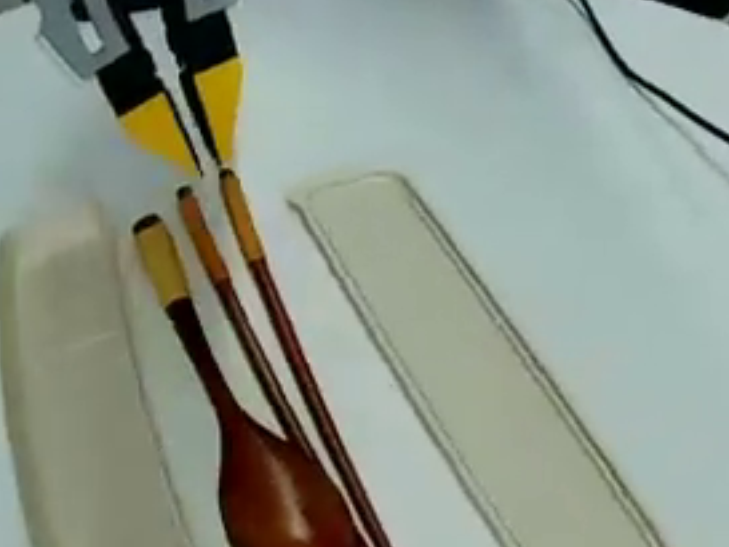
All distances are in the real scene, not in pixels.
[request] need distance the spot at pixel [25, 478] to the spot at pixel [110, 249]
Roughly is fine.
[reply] 11 cm
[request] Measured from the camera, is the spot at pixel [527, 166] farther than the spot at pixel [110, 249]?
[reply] yes
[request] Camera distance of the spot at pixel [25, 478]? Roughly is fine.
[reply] 17 cm
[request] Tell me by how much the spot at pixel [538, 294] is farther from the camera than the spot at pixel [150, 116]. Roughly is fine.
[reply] 3 cm
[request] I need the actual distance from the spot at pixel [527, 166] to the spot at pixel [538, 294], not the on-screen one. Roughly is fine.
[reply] 9 cm
